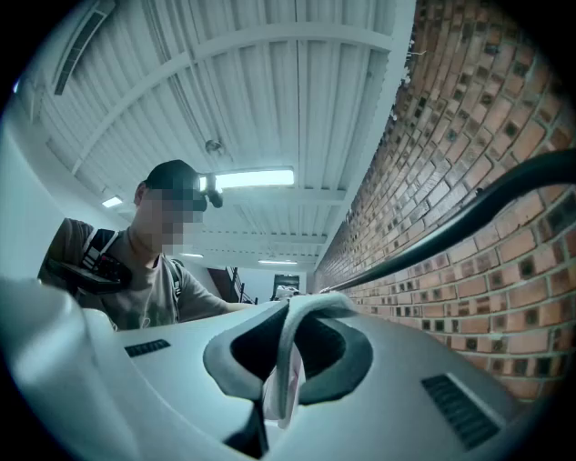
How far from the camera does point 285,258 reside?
175.81 inches

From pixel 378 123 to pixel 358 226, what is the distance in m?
0.881

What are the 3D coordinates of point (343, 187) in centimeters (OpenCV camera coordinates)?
(77.2, -60.0, 179.5)

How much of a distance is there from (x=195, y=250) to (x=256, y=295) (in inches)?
160.38

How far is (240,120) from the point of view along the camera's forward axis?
110.0 centimetres

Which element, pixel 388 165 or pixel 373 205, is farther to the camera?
pixel 373 205

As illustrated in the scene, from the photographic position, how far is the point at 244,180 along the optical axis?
1261 mm

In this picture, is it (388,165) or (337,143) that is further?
(337,143)

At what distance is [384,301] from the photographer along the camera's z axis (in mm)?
700

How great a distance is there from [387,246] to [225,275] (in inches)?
285.71

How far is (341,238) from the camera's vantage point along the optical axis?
1750 mm

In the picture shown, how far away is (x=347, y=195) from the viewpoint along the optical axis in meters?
1.555

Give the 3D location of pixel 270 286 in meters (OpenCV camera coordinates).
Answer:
(-0.911, 2.954, 6.857)

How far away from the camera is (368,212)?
1022 mm

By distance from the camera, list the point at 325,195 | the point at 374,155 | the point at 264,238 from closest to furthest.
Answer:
the point at 374,155 → the point at 325,195 → the point at 264,238

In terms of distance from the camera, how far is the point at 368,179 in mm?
1007

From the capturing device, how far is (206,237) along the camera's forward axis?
11.493ft

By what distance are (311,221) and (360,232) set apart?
1.491m

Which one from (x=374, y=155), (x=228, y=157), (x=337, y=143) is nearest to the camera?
(x=374, y=155)

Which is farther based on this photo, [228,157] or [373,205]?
[228,157]

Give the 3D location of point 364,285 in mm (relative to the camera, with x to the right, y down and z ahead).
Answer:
(637, 463, 1011)

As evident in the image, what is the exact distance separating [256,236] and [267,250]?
38.74 inches

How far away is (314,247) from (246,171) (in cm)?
300.2
